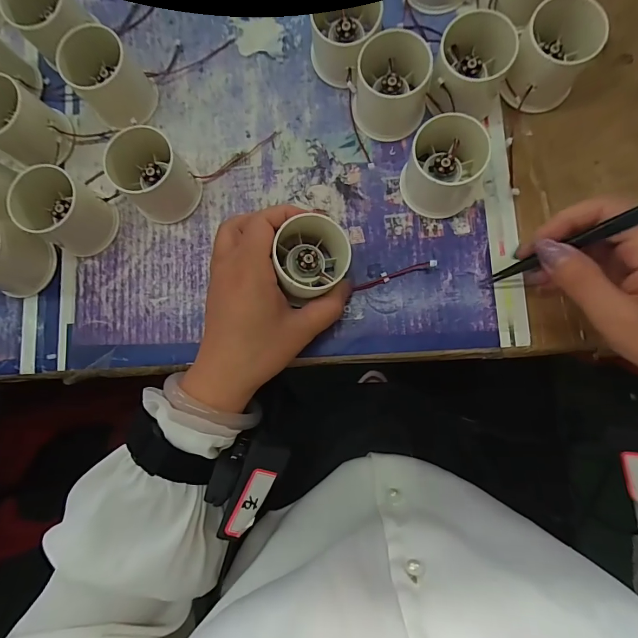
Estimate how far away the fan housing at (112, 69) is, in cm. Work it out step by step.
Endpoints: (71, 29), (144, 123)
Actual size ≈ 9.3 cm
Size in pixels = √((144 - 71)² + (123 - 29)²) = 119 px
Focal length ≈ 390 px
Distance = focal length · actual size / size in pixels = 390 · 9.3 / 119 = 30.5 cm
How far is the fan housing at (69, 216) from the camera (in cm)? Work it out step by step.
Endpoints: (14, 179), (108, 246)
Actual size ≈ 8.9 cm
Size in pixels = √((108 - 14)² + (246 - 179)²) = 115 px
Distance = focal length · actual size / size in pixels = 390 · 8.9 / 115 = 30.2 cm
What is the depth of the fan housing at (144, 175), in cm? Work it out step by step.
Endpoints: (118, 132), (185, 219)
Actual size ≈ 8.4 cm
Size in pixels = √((185 - 118)² + (219 - 132)²) = 110 px
Distance = focal length · actual size / size in pixels = 390 · 8.4 / 110 = 29.8 cm
